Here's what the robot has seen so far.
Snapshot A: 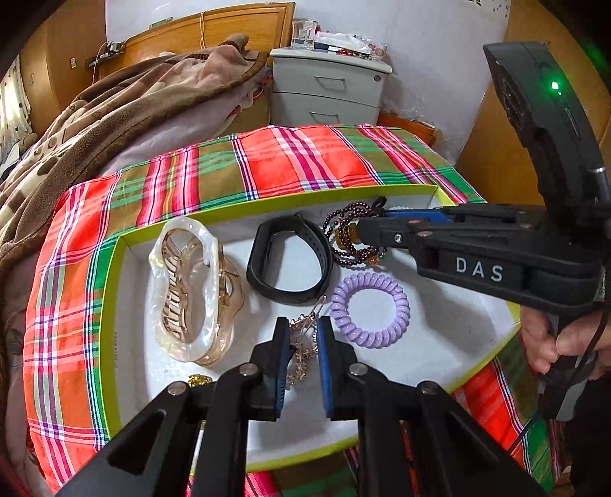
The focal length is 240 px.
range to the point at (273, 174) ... 8.4in
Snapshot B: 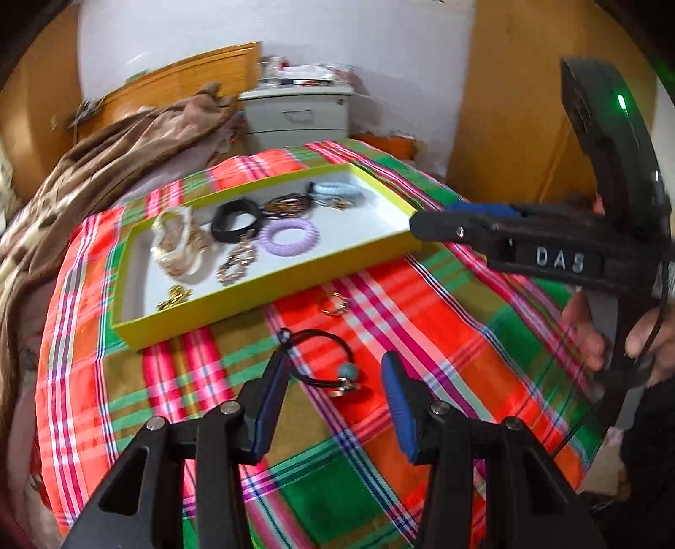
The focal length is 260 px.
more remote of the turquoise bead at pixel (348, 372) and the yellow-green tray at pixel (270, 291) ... The yellow-green tray
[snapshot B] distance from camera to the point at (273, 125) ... 31.2in
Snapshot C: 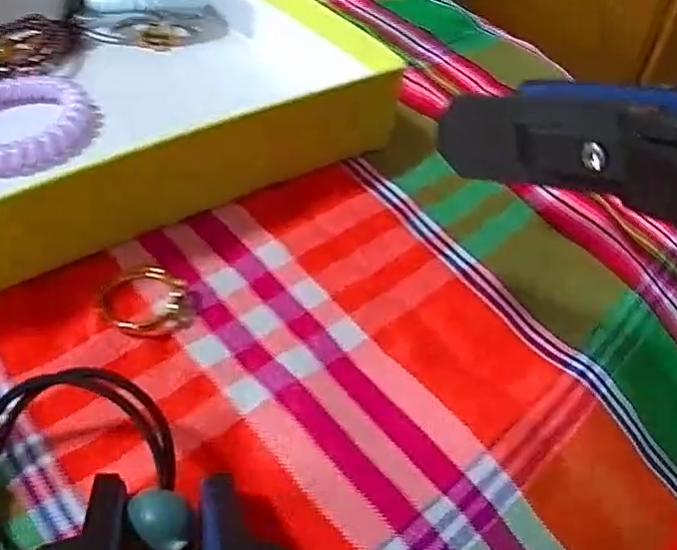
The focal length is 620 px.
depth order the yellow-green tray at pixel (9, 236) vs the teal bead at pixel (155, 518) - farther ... The yellow-green tray
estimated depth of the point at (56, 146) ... 6.9in
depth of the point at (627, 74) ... 32.3in
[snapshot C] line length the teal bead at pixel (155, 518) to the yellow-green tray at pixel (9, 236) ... 3.0in
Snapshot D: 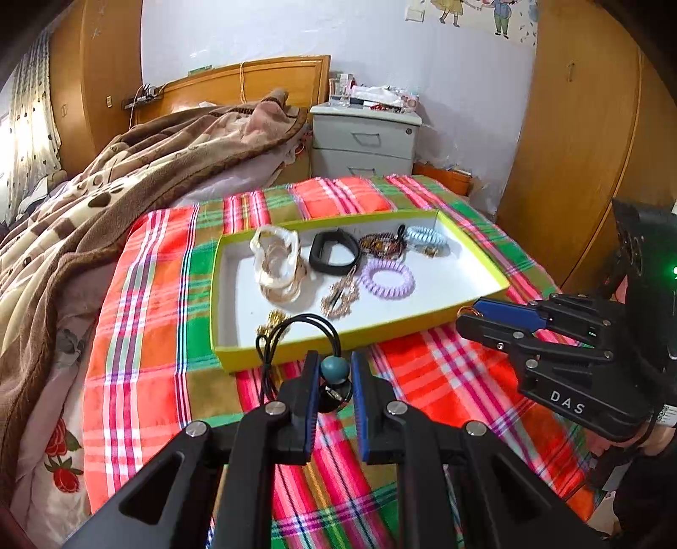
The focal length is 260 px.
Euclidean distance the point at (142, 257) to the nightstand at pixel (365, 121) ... 32.8in
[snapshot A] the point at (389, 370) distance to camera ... 5.0in
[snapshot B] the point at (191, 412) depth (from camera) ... 5.5in
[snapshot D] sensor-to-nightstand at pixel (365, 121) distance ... 30.6in
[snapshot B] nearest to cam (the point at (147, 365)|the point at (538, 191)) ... The point at (147, 365)
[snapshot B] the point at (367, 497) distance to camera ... 4.3in
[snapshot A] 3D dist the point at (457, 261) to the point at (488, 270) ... 0.5in
